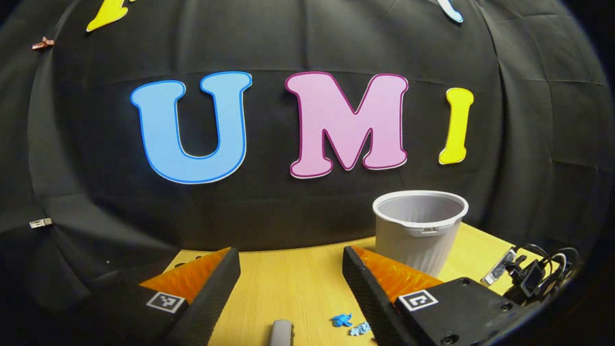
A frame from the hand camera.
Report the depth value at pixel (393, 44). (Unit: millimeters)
485 mm
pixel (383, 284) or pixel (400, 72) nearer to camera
pixel (383, 284)
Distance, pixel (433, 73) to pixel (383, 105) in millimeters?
230 mm
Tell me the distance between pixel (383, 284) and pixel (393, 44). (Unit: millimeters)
647 mm
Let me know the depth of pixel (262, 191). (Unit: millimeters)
547 mm
